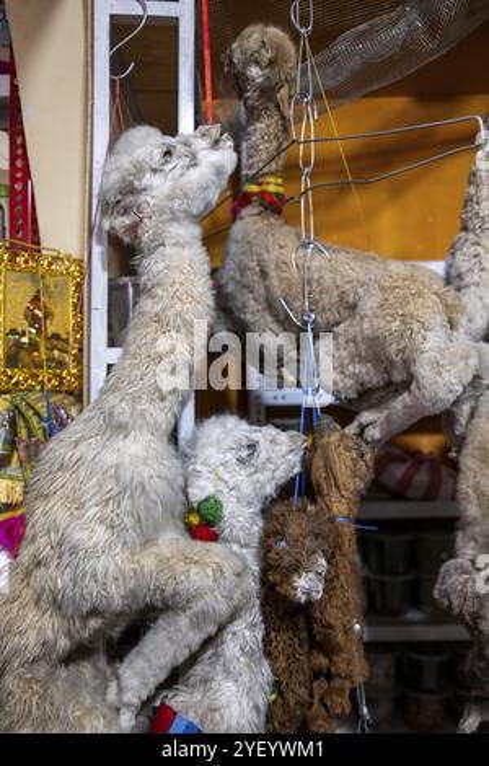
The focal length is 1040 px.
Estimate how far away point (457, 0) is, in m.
1.157
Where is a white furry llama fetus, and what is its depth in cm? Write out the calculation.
Position in the image: (240, 530)
Endpoints: (194, 722), (250, 426)
Span in pixels = sqrt((250 - 194)^2 + (722 - 426)^2) = 301 px
Physical span: about 30.0 cm
Distance = focal length * physical span / span in pixels = 1040 * 30.0 / 301 = 103.7 cm
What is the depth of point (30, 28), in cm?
119.1
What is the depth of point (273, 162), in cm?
112.4
